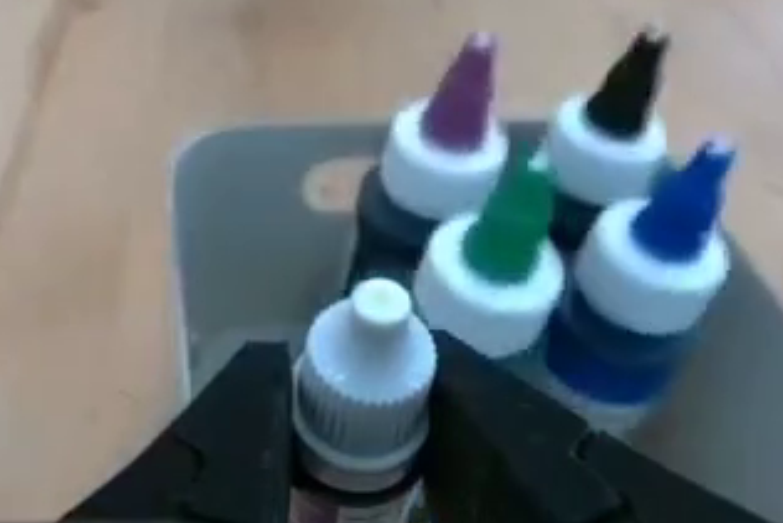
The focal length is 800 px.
The white cap seen at (365, 365) has a width of 1.4 centimetres.
From the look of it, the tray is 18.4 centimetres from the camera.
The camera is separated from the white cap seen at (365, 365) by 8.8 centimetres.
